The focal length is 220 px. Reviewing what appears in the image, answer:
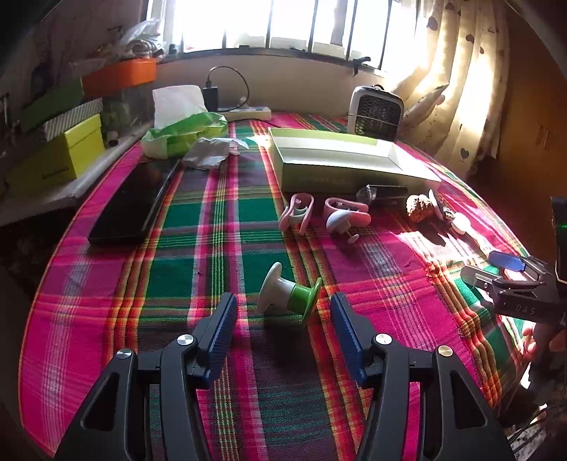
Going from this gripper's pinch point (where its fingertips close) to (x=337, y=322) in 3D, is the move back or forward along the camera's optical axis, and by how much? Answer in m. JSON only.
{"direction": "back", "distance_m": 0.029}

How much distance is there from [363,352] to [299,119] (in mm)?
607

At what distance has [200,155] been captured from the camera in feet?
0.917

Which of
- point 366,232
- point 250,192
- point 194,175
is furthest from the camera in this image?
point 194,175

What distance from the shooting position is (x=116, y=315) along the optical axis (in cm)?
11.7

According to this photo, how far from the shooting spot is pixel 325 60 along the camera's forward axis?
1.757 feet

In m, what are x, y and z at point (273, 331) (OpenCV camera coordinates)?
(-0.006, 0.056, 0.128)

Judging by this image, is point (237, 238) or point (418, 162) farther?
point (418, 162)

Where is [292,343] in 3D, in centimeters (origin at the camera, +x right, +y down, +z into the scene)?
(0.6, 6.3, 12.3)

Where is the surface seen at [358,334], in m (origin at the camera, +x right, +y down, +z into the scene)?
(0.031, 0.038, 0.079)

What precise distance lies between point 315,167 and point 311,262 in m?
0.108

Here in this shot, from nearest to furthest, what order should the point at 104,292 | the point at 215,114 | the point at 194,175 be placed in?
the point at 104,292 < the point at 194,175 < the point at 215,114

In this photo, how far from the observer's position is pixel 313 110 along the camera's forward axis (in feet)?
2.138

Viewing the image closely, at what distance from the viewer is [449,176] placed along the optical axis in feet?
1.295

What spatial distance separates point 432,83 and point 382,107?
438 mm

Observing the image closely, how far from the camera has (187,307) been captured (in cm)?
13.4

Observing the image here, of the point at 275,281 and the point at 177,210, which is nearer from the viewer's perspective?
the point at 275,281

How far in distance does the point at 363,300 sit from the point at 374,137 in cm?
39.1

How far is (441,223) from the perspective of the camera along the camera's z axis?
238mm

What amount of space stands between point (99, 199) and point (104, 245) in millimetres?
107

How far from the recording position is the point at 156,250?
16.7 centimetres

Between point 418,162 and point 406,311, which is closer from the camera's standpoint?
point 406,311

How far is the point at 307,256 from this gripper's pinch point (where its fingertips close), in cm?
5.5

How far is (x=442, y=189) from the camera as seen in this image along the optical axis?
1.057 feet

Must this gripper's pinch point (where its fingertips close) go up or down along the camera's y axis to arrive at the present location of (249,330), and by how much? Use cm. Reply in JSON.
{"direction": "down", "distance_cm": 2.1}

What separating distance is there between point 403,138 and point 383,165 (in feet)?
1.258

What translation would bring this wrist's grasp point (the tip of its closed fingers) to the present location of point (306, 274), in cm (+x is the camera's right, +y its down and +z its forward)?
(1.8, -0.9, 3.3)
